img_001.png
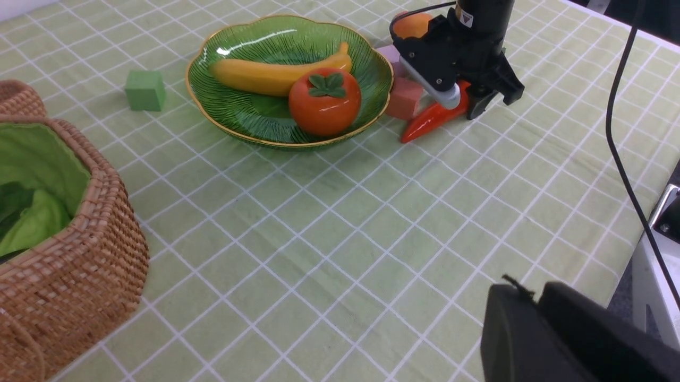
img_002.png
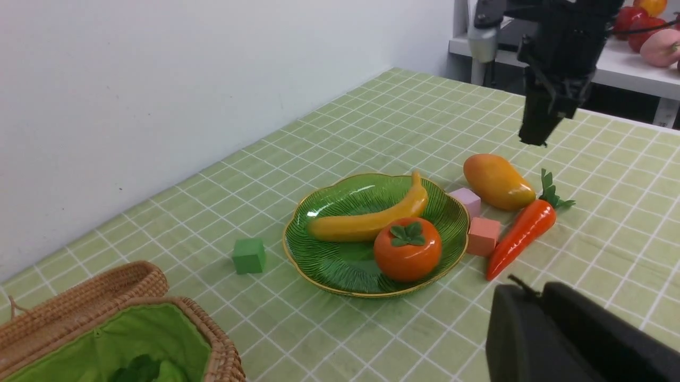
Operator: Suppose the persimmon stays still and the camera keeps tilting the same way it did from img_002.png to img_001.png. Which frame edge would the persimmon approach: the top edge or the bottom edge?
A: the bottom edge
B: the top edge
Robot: B
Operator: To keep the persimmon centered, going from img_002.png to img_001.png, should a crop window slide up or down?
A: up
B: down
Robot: A
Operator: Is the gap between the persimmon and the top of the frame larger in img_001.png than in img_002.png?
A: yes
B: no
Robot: B
